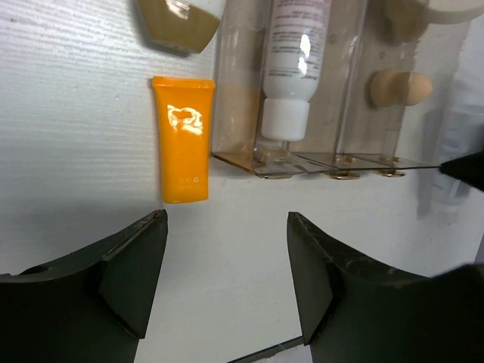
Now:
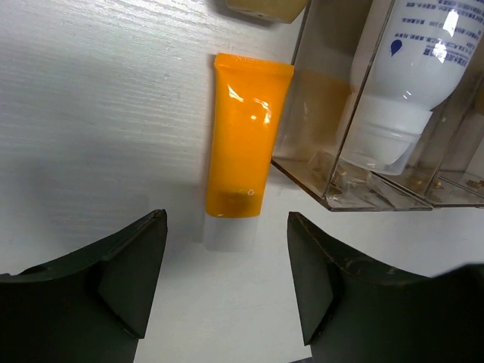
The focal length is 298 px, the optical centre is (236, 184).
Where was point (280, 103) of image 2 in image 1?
[208, 108]
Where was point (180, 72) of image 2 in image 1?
[127, 94]
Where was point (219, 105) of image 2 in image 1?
[161, 114]
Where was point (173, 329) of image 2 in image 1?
[152, 317]
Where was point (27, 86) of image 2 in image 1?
[11, 113]
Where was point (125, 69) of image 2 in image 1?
[85, 94]
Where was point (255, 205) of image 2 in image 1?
[202, 190]
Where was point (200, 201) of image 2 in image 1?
[159, 195]
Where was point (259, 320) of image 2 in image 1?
[230, 303]
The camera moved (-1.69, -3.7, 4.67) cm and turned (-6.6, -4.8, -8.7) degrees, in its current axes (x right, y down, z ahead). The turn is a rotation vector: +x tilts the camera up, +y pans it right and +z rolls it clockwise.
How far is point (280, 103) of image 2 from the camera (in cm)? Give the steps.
Match in image 1: (208, 108)
Lens distortion: small
Without the rotation = (208, 108) rotated by (6.6, 4.8, 8.7) degrees = (247, 69)
Parallax in y = 69 - 103 = -34 px
Pixels from centre = 69 - 184 = -115 px
Depth = (focal length · move down - pixels from centre · move ahead) / parallax = (298 · (-3.7) - (-115) · 4.67) / (-34) = (-1102.6 - (-537.05)) / (-34) = -565.55 / (-34) = 16.6 cm
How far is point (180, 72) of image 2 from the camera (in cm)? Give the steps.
Match in image 1: (127, 94)
Lens distortion: small
Without the rotation = (127, 94) rotated by (6.6, 4.8, 8.7) degrees = (168, 44)
Parallax in y = 44 - 72 = -28 px
Pixels from centre = 44 - 184 = -140 px
Depth = (focal length · move down - pixels from centre · move ahead) / parallax = (298 · (-3.7) - (-140) · 4.67) / (-28) = (-1102.6 - (-653.8)) / (-28) = -448.8 / (-28) = 16.0 cm
